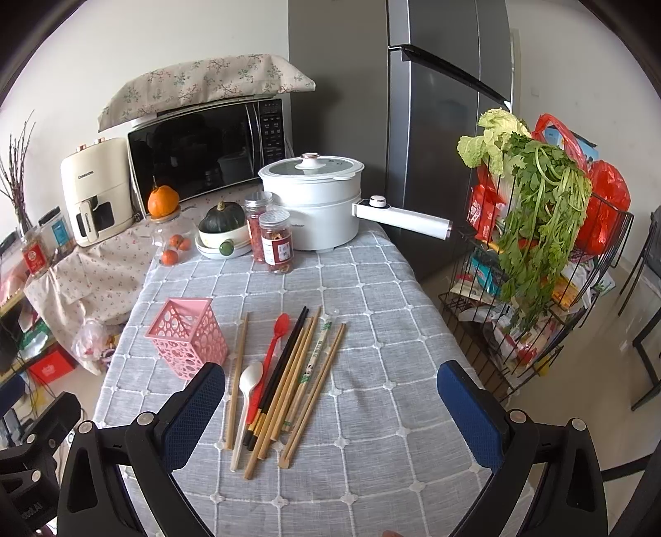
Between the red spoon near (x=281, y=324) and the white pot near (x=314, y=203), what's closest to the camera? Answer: The red spoon
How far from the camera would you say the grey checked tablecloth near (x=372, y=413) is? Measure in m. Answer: 0.278 m
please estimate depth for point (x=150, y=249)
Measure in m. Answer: 0.609 m
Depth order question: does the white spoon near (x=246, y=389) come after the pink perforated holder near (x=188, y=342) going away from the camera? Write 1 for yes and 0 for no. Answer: 1
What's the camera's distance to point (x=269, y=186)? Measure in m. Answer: 0.473 m
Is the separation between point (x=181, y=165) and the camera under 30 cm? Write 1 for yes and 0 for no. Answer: 0
